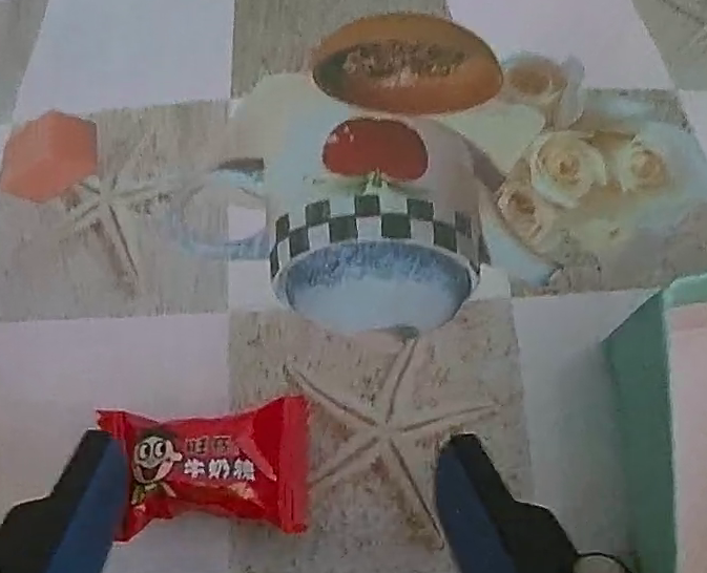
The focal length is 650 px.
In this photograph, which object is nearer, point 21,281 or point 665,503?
point 665,503

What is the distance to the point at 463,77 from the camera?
6.87 inches

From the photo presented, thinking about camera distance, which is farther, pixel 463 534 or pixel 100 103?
pixel 100 103

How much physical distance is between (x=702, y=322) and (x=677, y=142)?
0.057 metres

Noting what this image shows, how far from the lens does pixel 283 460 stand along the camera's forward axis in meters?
0.125

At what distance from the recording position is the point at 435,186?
0.161 meters

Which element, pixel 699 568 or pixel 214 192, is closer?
pixel 699 568

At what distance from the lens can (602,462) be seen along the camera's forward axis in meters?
0.136

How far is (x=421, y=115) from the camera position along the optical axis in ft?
0.554

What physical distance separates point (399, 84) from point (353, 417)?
0.092 m

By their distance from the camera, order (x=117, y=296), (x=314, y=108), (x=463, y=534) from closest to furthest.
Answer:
(x=463, y=534), (x=117, y=296), (x=314, y=108)

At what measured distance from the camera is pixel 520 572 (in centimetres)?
7.8

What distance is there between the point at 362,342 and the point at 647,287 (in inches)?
2.90

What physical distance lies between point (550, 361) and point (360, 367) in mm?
44

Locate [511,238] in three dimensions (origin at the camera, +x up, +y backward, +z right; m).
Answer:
(0.012, -0.156, 0.039)

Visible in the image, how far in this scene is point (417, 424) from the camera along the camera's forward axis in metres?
0.139

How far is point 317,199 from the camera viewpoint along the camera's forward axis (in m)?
0.159

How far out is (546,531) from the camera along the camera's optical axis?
8.6cm

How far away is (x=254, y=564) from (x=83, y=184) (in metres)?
0.106

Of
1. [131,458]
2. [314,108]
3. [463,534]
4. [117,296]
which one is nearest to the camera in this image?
[463,534]

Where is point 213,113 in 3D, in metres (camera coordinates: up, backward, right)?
(0.047, -0.169, -0.037)

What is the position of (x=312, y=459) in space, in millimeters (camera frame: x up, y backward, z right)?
(-37, -136, -8)

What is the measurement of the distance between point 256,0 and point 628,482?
17.0cm
